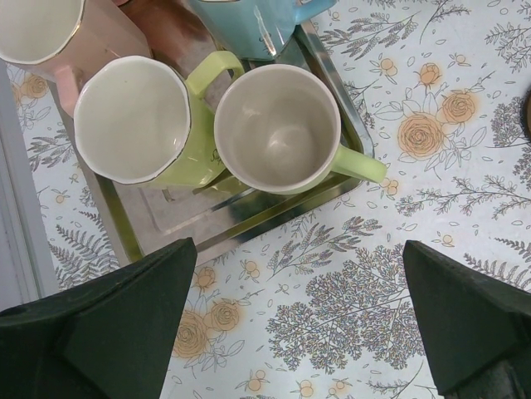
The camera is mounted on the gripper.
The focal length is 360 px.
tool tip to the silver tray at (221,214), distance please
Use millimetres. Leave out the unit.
198
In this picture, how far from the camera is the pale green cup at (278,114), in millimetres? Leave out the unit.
296
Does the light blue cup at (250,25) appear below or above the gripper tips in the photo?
above
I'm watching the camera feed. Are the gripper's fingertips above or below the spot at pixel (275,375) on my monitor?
above
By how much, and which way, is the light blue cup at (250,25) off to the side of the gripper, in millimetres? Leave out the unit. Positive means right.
-36
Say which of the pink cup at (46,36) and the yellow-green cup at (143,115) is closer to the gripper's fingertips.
yellow-green cup
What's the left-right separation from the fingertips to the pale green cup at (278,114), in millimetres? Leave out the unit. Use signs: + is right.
-18
